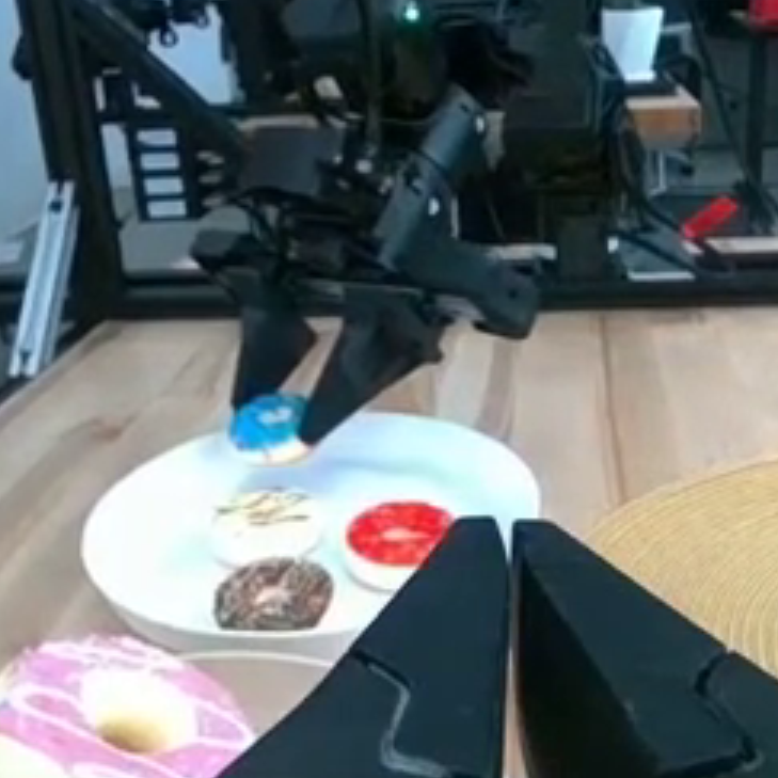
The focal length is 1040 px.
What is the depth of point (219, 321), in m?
0.791
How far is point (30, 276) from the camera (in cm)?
76.0
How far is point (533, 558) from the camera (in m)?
0.093
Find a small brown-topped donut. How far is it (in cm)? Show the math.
Location: (276, 593)
Edges: (216, 593), (331, 593)
Size in the image = 331 - 216 = 115 px
Physical size ≈ 4.5 cm
Distance from the camera = focal length × physical size / size in the image = 1040 × 4.5 / 115 = 40.7 cm
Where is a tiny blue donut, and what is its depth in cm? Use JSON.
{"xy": [270, 417], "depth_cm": 49.3}
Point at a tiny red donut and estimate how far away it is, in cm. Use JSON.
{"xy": [398, 533], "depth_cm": 43.0}
